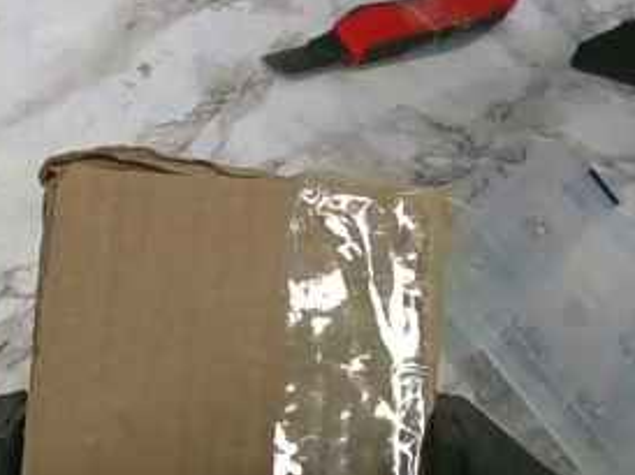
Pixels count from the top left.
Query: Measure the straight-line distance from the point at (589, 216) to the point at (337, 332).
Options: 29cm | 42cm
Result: 42cm
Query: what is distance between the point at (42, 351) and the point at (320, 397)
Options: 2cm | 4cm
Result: 4cm
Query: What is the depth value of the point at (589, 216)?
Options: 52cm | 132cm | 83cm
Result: 52cm
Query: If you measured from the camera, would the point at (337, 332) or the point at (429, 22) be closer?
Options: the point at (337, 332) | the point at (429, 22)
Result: the point at (337, 332)
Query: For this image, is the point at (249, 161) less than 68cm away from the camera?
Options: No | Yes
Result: Yes
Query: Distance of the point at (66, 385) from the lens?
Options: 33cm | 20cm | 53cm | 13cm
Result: 13cm
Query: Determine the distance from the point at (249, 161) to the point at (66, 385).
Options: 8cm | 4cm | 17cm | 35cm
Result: 35cm
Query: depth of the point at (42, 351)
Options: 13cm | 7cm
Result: 13cm
